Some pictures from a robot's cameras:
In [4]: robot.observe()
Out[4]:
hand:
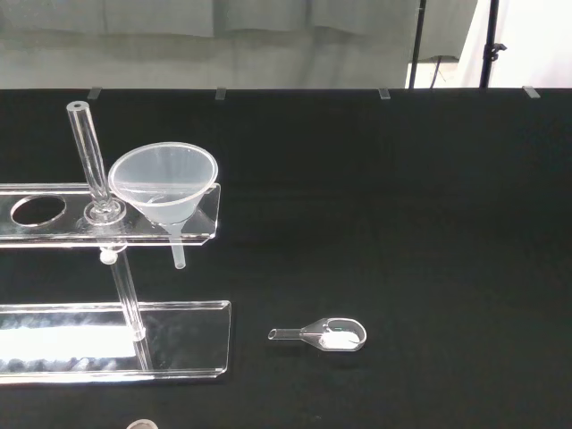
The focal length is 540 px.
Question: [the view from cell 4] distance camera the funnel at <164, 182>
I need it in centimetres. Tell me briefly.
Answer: 49.8 cm or so.

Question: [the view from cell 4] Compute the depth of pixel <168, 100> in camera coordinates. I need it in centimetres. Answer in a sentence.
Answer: The depth is 98.6 cm.

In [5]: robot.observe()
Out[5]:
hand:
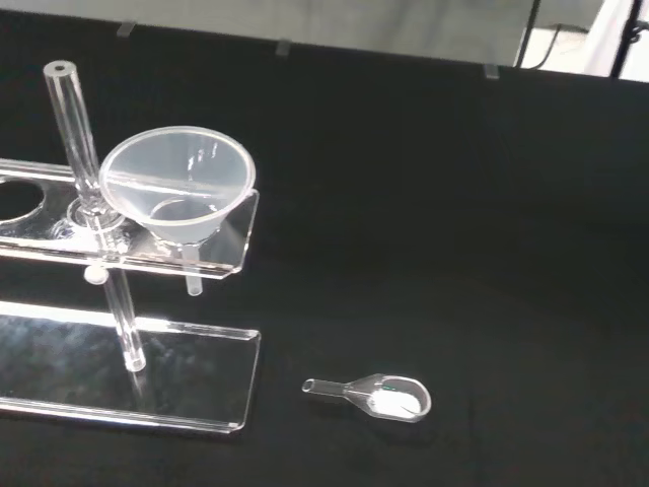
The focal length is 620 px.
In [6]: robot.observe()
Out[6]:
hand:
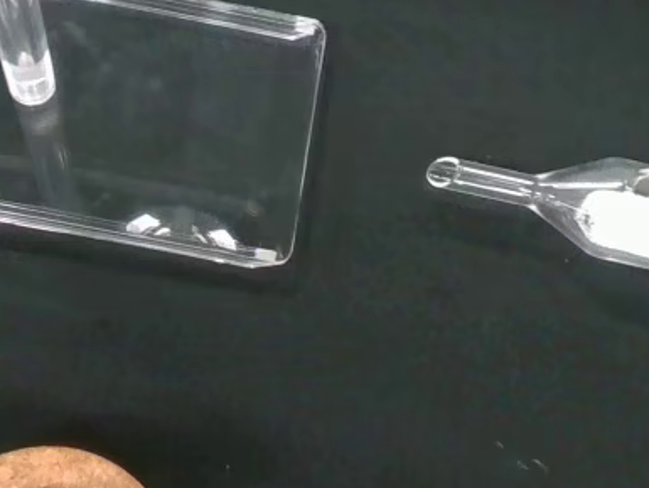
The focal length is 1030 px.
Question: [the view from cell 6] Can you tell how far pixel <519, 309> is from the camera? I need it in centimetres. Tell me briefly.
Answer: Estimated at 36.0 cm.

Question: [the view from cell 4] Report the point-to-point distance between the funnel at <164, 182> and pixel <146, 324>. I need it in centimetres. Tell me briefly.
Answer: approx 19.5 cm

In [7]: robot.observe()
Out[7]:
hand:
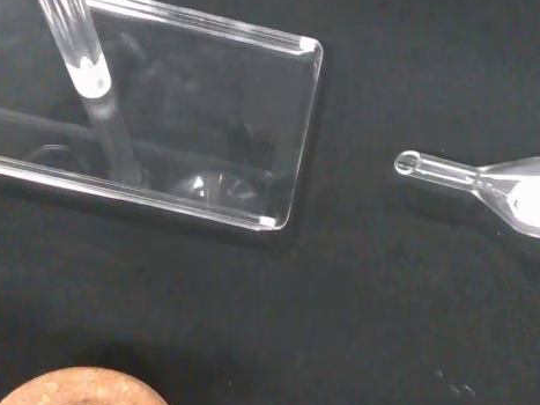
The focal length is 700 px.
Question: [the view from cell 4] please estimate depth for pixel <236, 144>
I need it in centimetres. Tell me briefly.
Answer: 89.8 cm or so.

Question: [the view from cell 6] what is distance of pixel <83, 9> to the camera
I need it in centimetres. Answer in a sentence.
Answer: That's 36.6 cm.

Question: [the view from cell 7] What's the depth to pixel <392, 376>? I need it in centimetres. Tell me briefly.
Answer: 30.1 cm from the camera.

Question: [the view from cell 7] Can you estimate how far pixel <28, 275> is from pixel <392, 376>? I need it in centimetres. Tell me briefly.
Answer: Just about 15.8 cm.

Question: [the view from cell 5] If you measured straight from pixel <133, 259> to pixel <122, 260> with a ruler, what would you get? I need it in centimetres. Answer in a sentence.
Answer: The distance is about 0.8 cm.

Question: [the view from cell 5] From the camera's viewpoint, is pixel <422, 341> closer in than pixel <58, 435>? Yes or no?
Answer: no

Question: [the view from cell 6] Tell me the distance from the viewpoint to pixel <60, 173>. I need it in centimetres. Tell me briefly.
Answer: Maybe 34.6 cm.

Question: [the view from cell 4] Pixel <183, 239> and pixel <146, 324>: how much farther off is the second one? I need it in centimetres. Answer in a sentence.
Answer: Pixel <146, 324> is 15.1 cm farther back.

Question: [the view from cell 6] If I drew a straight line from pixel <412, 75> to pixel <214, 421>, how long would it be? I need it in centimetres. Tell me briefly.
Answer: Just about 14.5 cm.

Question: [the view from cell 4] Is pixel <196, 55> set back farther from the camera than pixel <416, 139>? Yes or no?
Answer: yes

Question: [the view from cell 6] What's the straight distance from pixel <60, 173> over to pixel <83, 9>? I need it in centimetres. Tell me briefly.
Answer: roughly 6.4 cm

